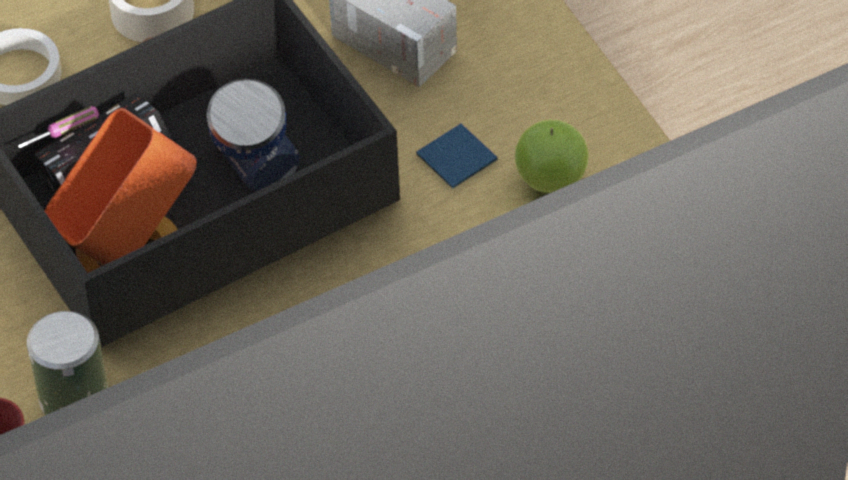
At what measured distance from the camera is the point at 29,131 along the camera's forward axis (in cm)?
350.6

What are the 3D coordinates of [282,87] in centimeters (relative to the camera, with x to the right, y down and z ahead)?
(-16.1, -17.3, 362.8)

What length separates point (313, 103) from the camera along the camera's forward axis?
3.612 metres

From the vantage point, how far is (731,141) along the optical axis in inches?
115.16

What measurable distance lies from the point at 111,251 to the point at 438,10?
492 millimetres

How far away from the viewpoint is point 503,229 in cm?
285.4

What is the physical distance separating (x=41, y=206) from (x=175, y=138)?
0.172 metres

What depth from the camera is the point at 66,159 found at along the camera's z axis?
3.454m

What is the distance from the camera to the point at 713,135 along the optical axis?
2915 mm

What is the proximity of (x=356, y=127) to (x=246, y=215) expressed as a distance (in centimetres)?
20.1

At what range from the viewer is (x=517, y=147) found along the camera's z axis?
3500 millimetres

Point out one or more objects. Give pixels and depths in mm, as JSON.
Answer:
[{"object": "screwdriver", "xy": [69, 124], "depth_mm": 3485}, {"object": "tile", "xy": [456, 155], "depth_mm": 3557}]

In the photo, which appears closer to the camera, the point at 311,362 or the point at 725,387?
the point at 311,362

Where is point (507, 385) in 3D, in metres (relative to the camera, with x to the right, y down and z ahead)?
(0.080, 0.139, 3.038)

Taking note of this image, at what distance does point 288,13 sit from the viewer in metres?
3.559

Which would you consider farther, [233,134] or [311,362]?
[233,134]

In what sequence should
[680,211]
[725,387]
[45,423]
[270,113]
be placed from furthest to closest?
[270,113]
[725,387]
[680,211]
[45,423]

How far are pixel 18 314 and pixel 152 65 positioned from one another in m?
0.322
